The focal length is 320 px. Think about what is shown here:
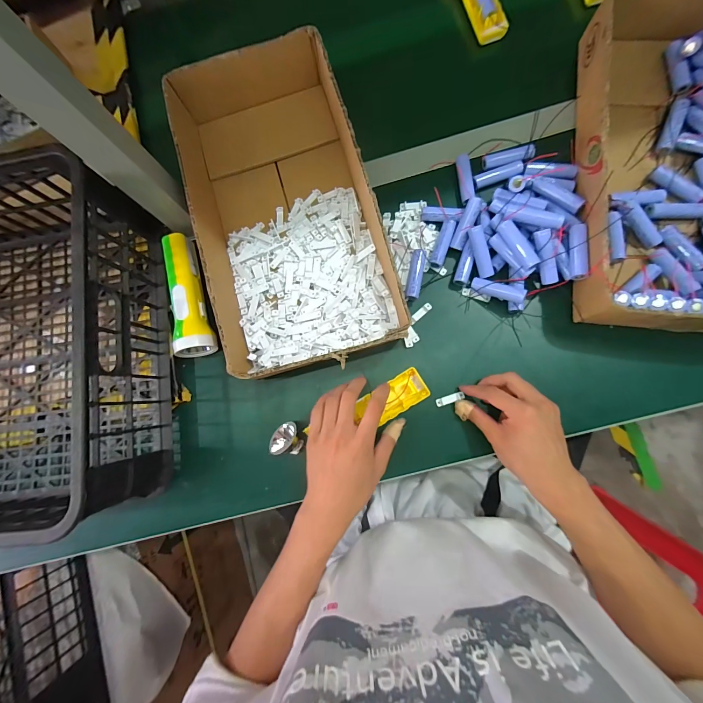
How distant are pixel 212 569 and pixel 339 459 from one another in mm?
923

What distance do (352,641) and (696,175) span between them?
65.8cm

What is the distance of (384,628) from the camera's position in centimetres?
27.7

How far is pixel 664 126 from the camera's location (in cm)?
42.2

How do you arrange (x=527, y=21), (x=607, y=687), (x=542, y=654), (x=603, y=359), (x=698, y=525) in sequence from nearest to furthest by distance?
(x=607, y=687) → (x=542, y=654) → (x=603, y=359) → (x=527, y=21) → (x=698, y=525)

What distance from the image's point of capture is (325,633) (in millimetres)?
265

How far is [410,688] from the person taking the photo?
229 millimetres

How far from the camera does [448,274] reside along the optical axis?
43.7 centimetres

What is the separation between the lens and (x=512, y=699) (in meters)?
0.211

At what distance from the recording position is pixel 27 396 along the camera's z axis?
17.87 inches

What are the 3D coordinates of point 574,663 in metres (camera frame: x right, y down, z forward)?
(0.155, 0.217, 0.223)

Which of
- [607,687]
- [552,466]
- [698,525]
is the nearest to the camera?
[607,687]

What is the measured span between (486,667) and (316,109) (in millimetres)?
643

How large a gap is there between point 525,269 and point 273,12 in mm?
685

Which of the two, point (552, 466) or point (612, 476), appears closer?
point (552, 466)

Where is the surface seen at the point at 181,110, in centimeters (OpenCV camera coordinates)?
(-23.8, -33.8, 44.9)

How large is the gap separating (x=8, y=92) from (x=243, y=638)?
21.00 inches

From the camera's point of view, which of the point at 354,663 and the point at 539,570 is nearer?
the point at 354,663

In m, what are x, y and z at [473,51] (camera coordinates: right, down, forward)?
(0.202, -0.496, 0.531)

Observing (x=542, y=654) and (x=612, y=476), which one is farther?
(x=612, y=476)

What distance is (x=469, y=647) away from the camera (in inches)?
9.81

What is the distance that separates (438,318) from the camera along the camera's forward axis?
0.435 meters

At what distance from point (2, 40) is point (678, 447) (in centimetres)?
168.2
